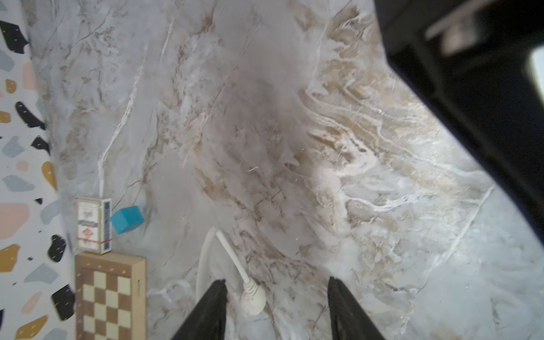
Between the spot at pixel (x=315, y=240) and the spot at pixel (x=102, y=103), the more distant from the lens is the spot at pixel (x=102, y=103).
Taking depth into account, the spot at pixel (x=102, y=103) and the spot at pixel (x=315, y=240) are 42 cm apart.
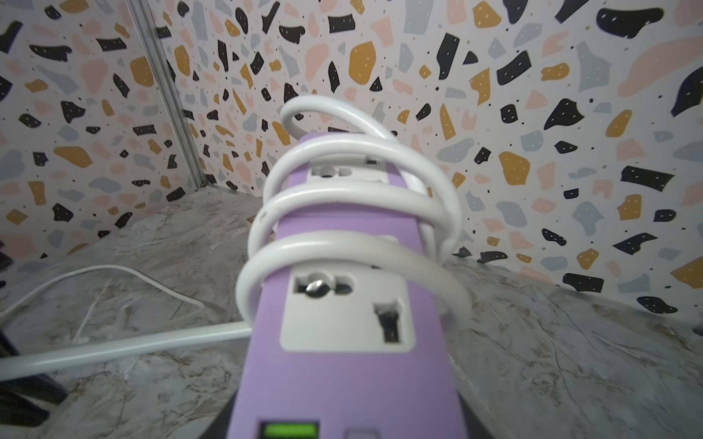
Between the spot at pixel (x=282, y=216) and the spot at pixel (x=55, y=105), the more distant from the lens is the spot at pixel (x=55, y=105).
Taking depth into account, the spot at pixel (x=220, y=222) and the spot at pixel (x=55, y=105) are 40 cm apart.
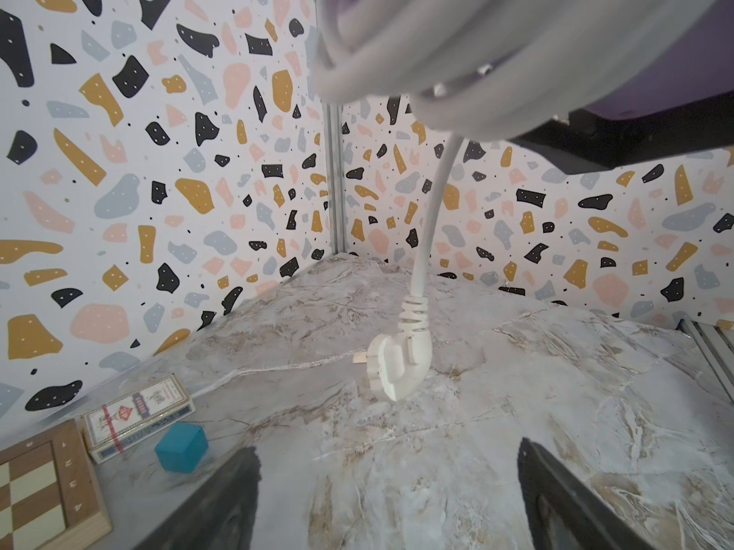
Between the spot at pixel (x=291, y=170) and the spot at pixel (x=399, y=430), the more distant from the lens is the spot at pixel (x=291, y=170).
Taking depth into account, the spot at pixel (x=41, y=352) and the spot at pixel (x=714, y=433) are 78 cm apart.
